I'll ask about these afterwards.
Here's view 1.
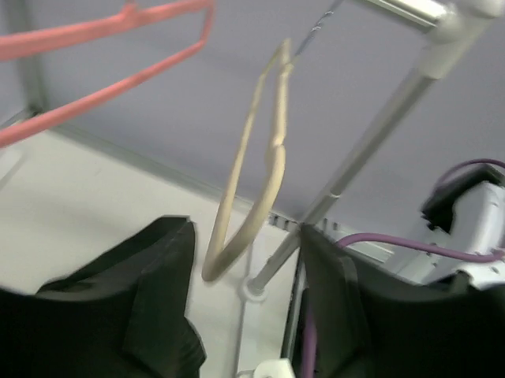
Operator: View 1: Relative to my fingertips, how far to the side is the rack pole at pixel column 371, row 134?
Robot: 116 millimeters to the right
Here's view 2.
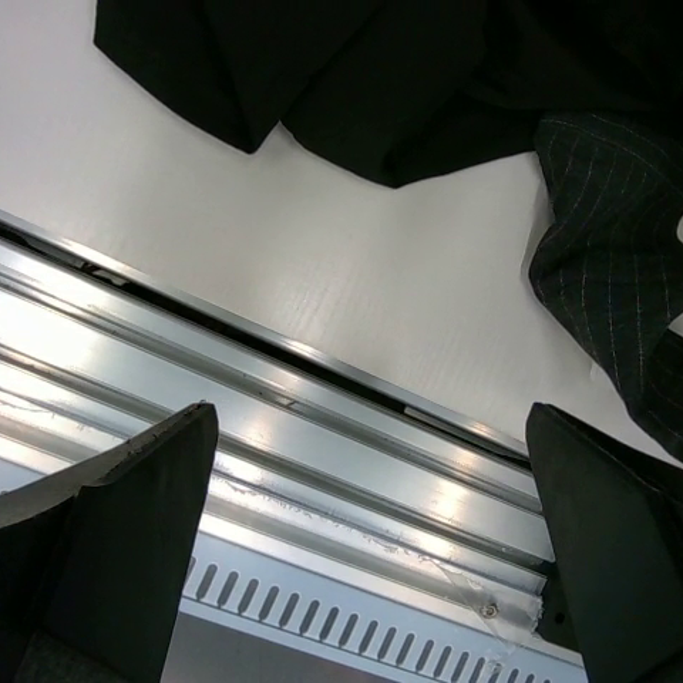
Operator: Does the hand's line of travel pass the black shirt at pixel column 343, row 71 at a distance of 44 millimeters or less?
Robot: Yes
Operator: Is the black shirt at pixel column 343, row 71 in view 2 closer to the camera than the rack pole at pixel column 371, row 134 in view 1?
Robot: Yes
